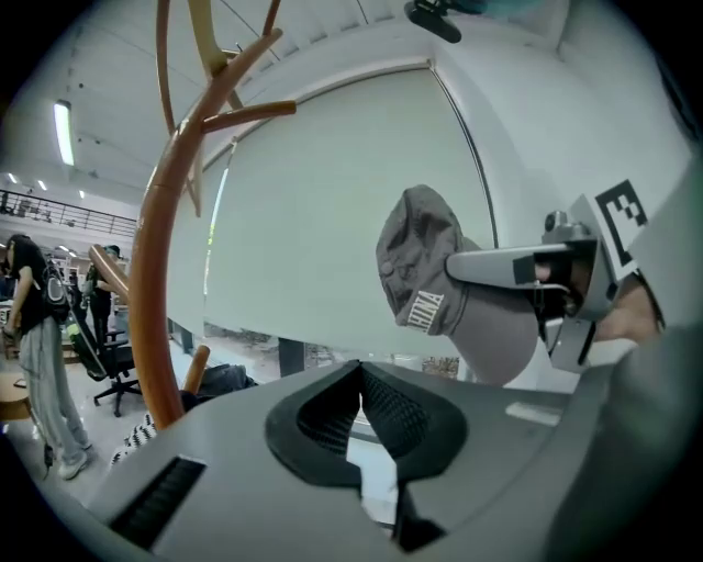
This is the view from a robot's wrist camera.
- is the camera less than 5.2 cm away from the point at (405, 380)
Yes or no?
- No.
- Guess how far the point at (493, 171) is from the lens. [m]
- I'd say 0.453 m.
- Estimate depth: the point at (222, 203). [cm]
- Looks like 106.8 cm.
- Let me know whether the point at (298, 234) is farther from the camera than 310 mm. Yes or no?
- Yes.
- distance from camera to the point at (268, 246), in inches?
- The point at (268, 246) sits about 32.4 in away.
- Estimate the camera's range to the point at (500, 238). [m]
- Around 0.465 m.
